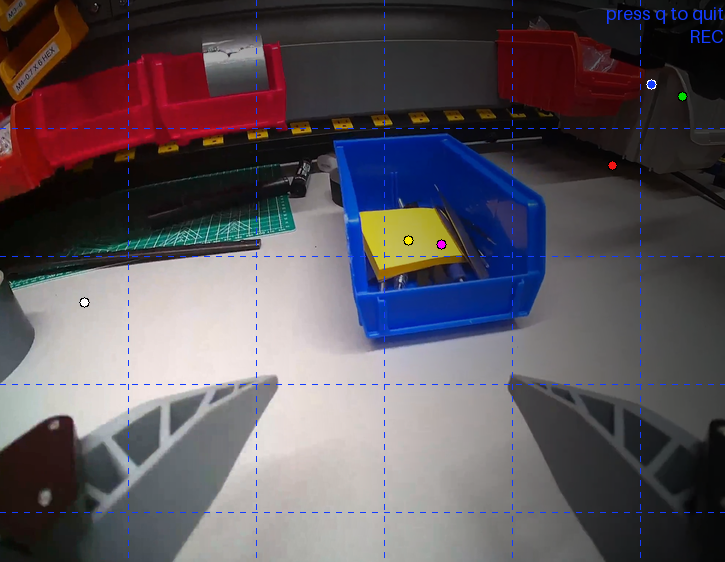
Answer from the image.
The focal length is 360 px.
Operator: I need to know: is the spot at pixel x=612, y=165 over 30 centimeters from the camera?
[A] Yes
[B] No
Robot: A
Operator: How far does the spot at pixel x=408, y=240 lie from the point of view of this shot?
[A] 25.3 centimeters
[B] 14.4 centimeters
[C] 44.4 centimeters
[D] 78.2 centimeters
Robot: A
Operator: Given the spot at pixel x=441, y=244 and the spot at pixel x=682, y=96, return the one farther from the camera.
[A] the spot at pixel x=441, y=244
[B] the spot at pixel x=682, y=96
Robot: B
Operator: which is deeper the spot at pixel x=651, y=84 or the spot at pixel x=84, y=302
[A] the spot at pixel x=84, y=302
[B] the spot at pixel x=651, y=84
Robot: B
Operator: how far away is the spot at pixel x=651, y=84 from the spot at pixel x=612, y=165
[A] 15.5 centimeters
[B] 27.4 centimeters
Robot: A
